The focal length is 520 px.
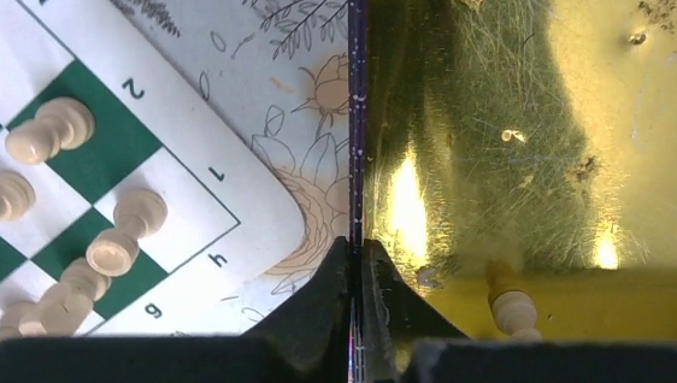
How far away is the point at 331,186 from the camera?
181 mm

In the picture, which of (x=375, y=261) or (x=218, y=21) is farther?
(x=218, y=21)

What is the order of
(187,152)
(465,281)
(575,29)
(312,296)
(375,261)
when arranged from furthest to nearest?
(465,281) > (187,152) > (575,29) > (375,261) > (312,296)

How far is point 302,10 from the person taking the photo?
15.5 centimetres

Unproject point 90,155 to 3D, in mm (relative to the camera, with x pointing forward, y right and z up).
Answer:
(178, -83, 12)

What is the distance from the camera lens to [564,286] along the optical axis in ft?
0.647

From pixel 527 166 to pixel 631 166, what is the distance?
0.036 metres

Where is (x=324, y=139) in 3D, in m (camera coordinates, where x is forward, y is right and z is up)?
(0.173, -0.004, 0.017)

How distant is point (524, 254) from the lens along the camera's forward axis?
192 millimetres

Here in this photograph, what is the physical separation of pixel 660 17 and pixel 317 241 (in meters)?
0.133

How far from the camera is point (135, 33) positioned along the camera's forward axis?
6.27 inches

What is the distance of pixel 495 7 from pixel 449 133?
41 mm

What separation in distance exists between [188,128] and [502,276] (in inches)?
4.97

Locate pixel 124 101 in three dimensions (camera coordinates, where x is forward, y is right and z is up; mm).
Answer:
(169, -68, 29)

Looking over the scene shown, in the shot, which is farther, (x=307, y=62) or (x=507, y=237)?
(x=507, y=237)

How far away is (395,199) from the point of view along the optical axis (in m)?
0.183

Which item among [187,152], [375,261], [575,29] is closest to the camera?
[375,261]

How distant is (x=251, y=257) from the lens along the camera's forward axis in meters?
0.195

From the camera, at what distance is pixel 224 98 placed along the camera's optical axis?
16.9 cm

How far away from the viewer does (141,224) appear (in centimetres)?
17.5

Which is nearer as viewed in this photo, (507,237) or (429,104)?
(429,104)

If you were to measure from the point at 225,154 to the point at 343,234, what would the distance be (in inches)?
1.98
